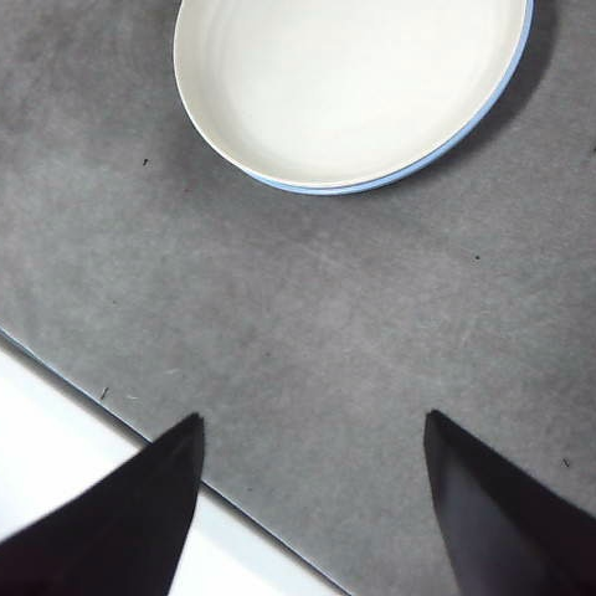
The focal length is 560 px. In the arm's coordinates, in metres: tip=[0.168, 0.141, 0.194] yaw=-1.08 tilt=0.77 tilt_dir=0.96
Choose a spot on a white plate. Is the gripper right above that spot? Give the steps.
White plate: pixel (324, 96)
Spot straight below the gripper: (452, 453)
Error right in the picture ≈ -0.060 m
Error up in the picture ≈ 0.209 m
Picture right, in the arm's axes = (cos(yaw), sin(yaw)) = (cos(-1.08), sin(-1.08)) = (0.471, -0.882)
Picture up, in the arm's axes = (-sin(yaw), cos(yaw)) = (0.882, 0.471)
Move = error right × picture right + error up × picture up = -0.060 × (0.471, -0.882) + 0.209 × (0.882, 0.471) = (0.156, 0.151) m
New position = tip + move = (0.168, 0.141) + (0.156, 0.151) = (0.324, 0.292) m
Length of the move = √(0.156² + 0.151²) = 0.217 m
Lined up (within 0.02 m)? 0.217 ≥ 0.02, so no
